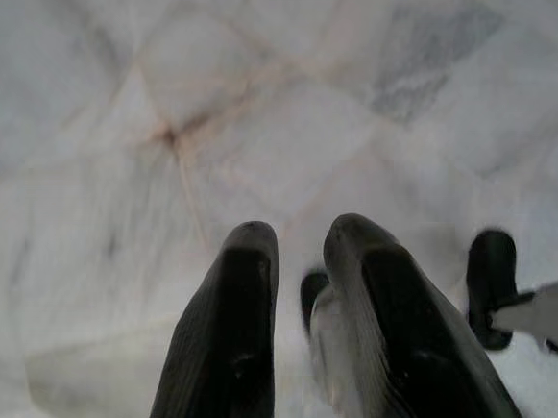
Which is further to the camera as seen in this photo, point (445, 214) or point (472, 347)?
point (445, 214)

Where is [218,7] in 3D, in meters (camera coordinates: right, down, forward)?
(-0.107, -0.355, 0.684)

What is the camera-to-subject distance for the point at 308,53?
2.206 ft

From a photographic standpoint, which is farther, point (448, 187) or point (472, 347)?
point (448, 187)

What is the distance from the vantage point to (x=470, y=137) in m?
0.654

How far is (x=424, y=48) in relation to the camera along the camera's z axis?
660 millimetres

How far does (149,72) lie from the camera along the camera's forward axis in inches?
27.47

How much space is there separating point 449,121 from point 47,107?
2.471 ft

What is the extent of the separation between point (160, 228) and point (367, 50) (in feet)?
1.544

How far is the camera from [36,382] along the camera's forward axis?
71.1 centimetres

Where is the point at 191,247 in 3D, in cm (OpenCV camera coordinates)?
(-15.3, 6.7, 68.5)

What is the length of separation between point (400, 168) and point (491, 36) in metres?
0.266

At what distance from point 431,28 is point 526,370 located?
591 mm

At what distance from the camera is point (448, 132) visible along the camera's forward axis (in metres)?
0.656

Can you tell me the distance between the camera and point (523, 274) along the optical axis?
647mm

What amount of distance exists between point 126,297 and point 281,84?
0.465 m

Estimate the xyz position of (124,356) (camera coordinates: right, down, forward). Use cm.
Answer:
(-27.6, 26.3, 69.6)

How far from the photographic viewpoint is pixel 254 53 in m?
0.678

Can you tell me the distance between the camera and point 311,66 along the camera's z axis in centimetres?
67.2

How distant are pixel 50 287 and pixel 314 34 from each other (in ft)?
2.147
